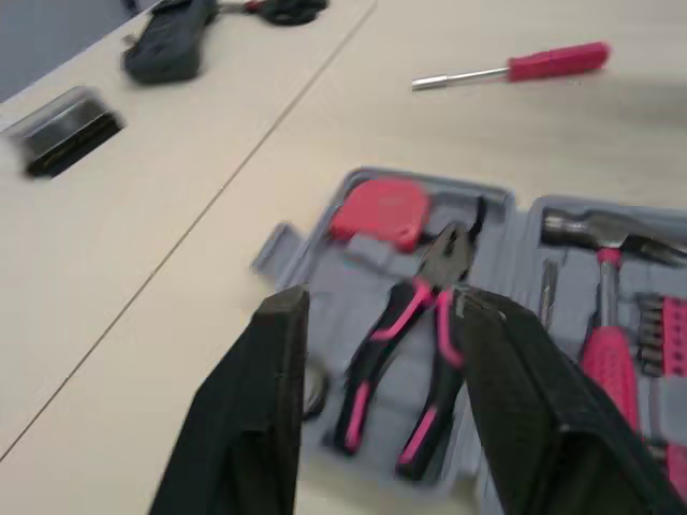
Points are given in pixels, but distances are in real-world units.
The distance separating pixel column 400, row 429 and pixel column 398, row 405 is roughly 1.2 centimeters.
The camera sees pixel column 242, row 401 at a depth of 6.1 centimeters.
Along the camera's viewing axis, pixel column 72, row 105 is 41.4 centimeters out.
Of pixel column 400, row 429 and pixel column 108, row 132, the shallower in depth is pixel column 400, row 429.
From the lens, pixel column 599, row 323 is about 21.8 centimeters away.
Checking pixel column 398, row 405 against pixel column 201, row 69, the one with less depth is pixel column 398, row 405.
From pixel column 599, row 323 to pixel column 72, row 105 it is 48.5 centimeters.
